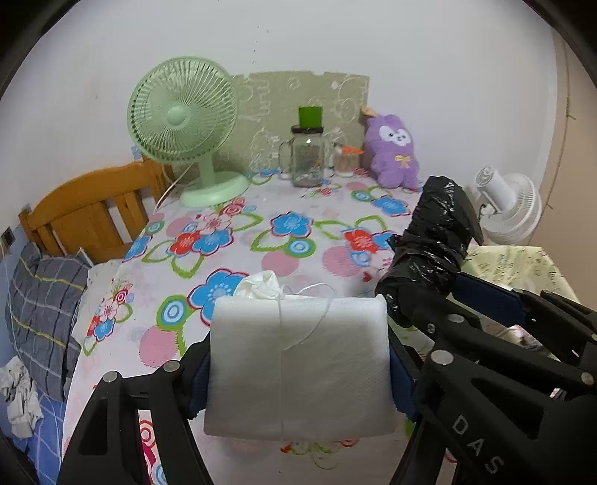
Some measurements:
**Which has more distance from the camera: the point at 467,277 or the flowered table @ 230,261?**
The flowered table @ 230,261

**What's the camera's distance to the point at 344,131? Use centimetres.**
About 55.6 cm

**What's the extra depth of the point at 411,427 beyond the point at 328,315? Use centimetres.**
About 5.9 cm

